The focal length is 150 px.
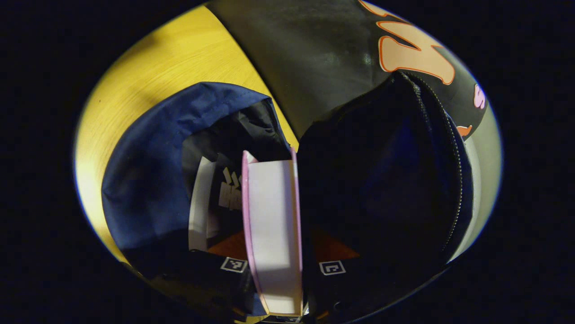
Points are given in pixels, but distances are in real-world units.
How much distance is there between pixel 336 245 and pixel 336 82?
405 millimetres

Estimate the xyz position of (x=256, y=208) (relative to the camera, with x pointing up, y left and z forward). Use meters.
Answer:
(-0.027, 0.018, 0.075)

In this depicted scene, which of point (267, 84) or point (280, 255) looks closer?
point (280, 255)

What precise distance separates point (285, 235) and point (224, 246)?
2.01 inches

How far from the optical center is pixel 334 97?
367 mm

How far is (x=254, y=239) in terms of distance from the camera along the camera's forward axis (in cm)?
6.9

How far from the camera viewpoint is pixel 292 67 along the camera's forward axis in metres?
0.29

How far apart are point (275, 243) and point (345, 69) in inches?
16.10

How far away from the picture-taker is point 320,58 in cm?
24.8

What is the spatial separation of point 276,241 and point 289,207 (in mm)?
24

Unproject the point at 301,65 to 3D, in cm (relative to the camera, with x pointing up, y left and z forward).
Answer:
(28.5, -3.2, 28.0)

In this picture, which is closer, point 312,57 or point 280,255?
point 280,255

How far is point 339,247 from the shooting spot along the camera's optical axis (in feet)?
0.26

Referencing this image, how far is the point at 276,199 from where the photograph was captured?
7.5 cm

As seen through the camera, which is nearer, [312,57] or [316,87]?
[312,57]

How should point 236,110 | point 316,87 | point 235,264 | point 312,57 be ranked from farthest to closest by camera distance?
point 316,87 → point 312,57 → point 236,110 → point 235,264

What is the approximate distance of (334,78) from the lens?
0.999 feet

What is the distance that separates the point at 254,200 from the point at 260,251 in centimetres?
3.4

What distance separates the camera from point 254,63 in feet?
0.93

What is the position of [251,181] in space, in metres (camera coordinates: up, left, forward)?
(-0.010, 0.021, 0.079)

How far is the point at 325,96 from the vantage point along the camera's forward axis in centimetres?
37.1

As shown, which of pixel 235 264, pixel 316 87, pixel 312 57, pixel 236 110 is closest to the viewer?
pixel 235 264

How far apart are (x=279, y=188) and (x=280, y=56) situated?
14.42 inches
